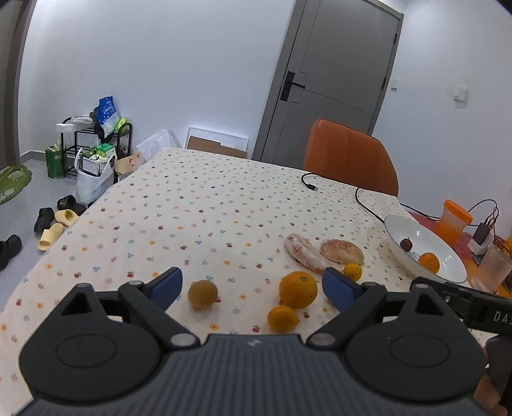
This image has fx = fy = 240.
Input: Not the length, the width: how wide is the yellow-brown fruit?
Output: 28 mm.
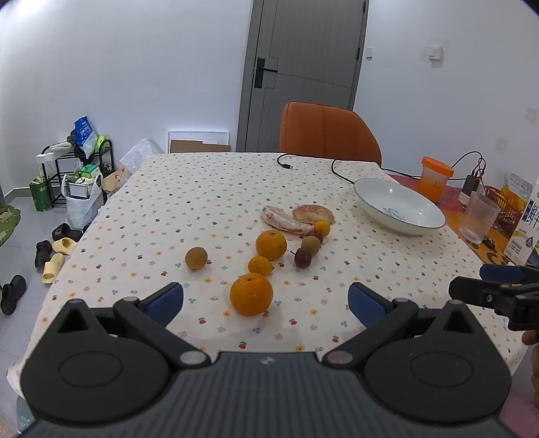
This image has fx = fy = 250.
Input: Not the length, the width: how wide is the brown round fruit at (196,258)?
Output: 28 mm.
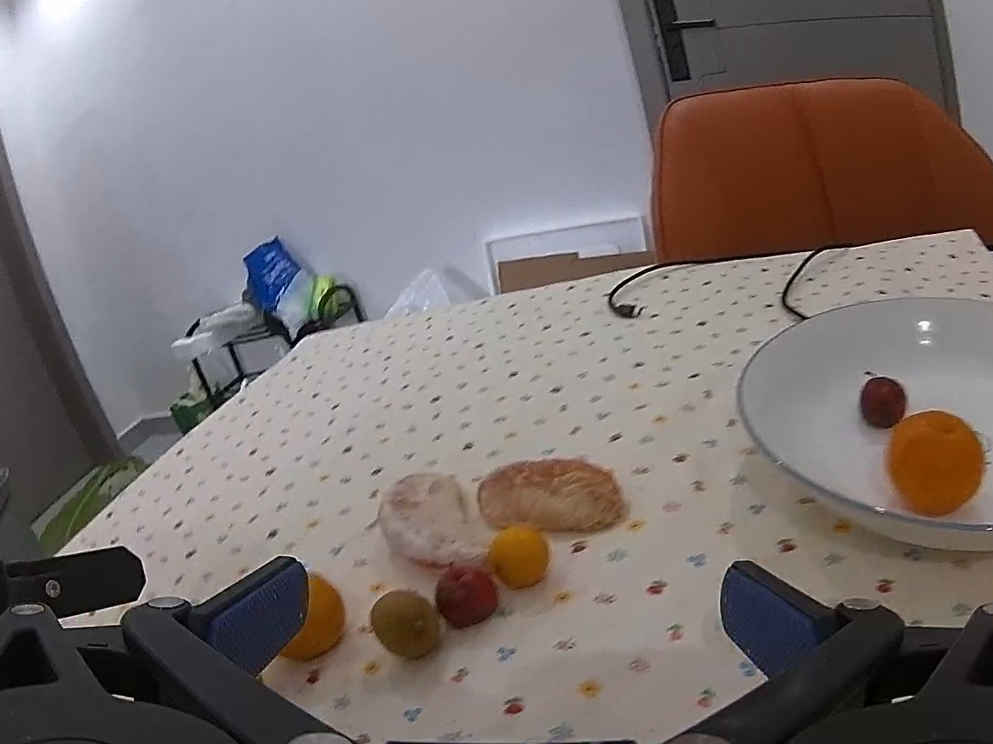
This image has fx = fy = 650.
Input: Not the length, the width: how wide is the brown-green fruit at (405,624)?
Output: 29 mm.
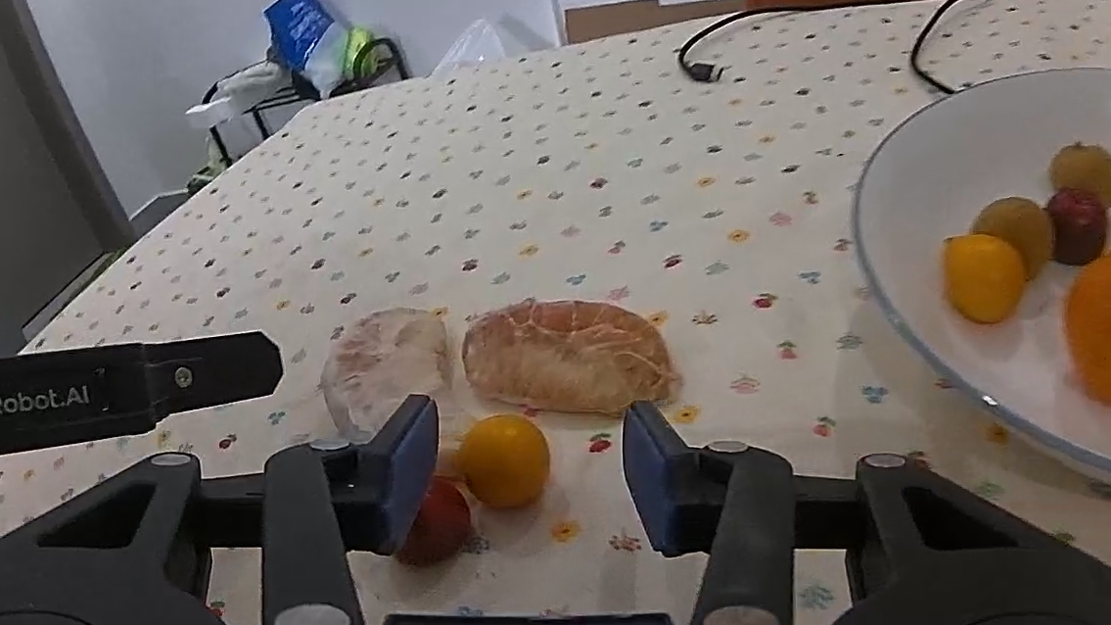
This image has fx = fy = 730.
Input: Not the length, the width: how wide is the small orange?
Output: 26 mm.
